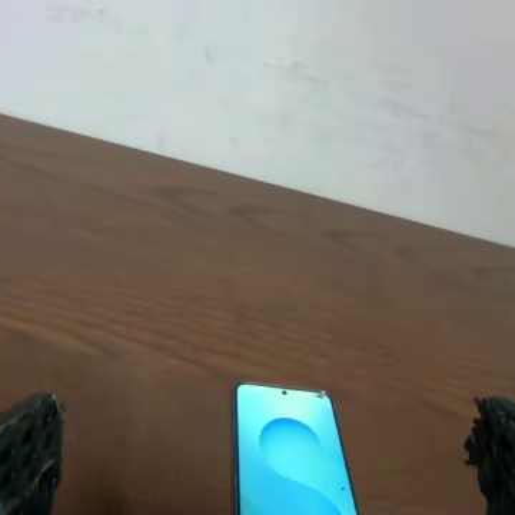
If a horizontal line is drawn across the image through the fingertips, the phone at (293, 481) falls below it.
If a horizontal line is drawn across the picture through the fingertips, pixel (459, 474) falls below it.
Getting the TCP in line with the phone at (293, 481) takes 1 inch to the right and 6 inches down.
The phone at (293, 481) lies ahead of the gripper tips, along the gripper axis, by 4 inches.
